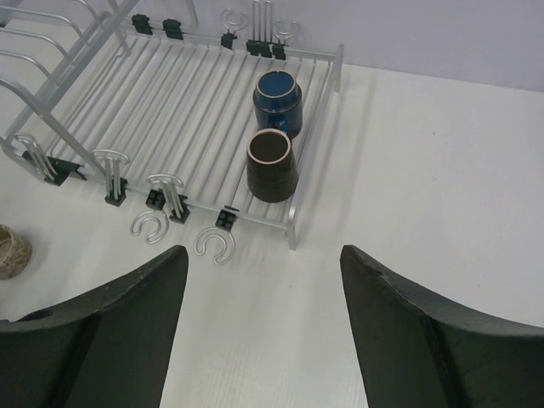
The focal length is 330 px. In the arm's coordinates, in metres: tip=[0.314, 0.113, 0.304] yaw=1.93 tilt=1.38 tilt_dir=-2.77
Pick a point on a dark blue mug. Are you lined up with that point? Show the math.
Dark blue mug: at (278, 98)
Where the gripper would land if lowered vertically: (281, 340)
Offset right in the picture ≈ 0.005 m
Offset up in the picture ≈ 0.260 m
Picture right, in the arm's axes = (cos(yaw), sin(yaw)) = (cos(1.93), sin(1.93)) = (-0.352, 0.936)
Picture up, in the arm's axes = (-sin(yaw), cos(yaw)) = (-0.936, -0.352)
Move = offset right × picture right + offset up × picture up = 0.005 × (-0.352, 0.936) + 0.260 × (-0.936, -0.352) = (-0.245, -0.087) m
Goal = tip + move = (0.314, 0.113) + (-0.245, -0.087) = (0.069, 0.026) m
Length of the move = √((-0.245)² + (-0.087)²) = 0.260 m
Lined up (within 0.02 m)? 0.260 ≥ 0.02, so no
